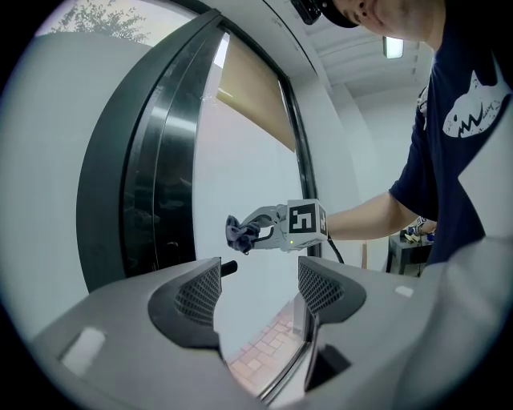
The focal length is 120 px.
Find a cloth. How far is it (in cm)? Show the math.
Position in the image: (239, 237)
Edges: (226, 231), (255, 239)
Size in the image = sqrt((255 - 226)**2 + (239 - 231)**2) = 30 px
Physical size ~ 7.1 cm
Distance = focal length * physical size / size in the image = 120 * 7.1 / 30 = 28.4 cm
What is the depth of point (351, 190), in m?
0.677
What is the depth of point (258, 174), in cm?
44.3
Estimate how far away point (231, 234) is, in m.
0.271
